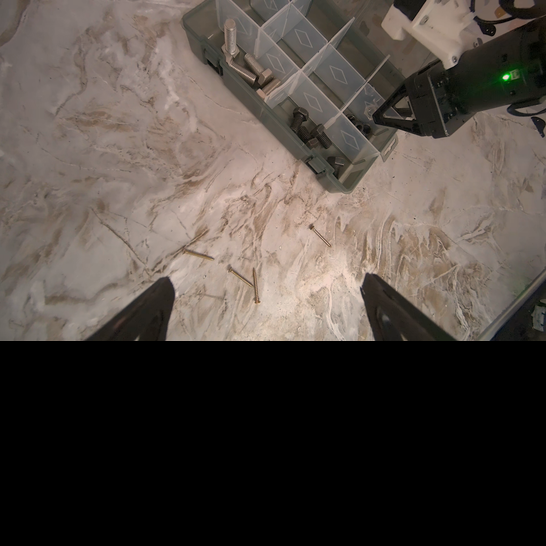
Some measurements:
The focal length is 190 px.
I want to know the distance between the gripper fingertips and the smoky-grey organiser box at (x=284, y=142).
From the fingertips, the distance to the smoky-grey organiser box at (x=284, y=142) comes to 208 mm.

